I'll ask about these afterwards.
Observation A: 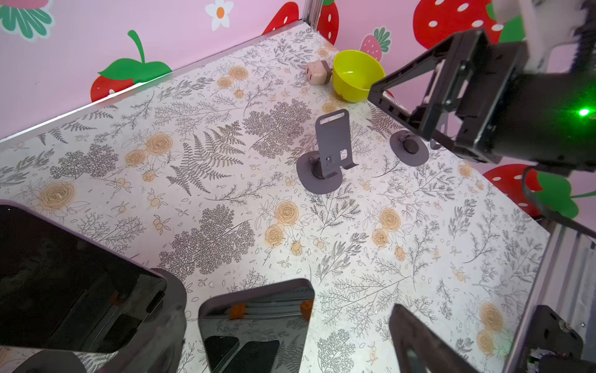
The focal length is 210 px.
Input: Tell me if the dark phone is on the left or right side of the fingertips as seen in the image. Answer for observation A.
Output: left
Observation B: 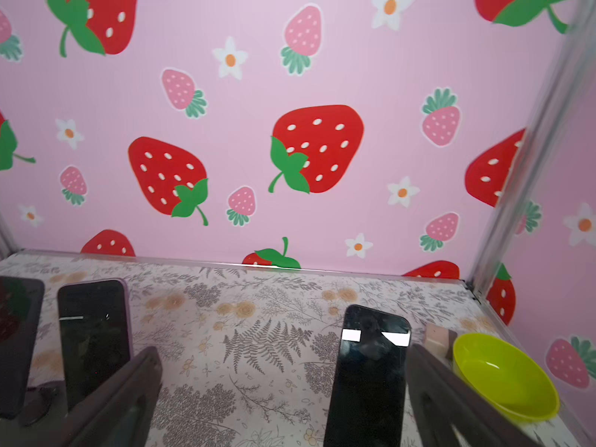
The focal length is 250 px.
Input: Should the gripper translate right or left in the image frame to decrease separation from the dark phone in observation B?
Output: left
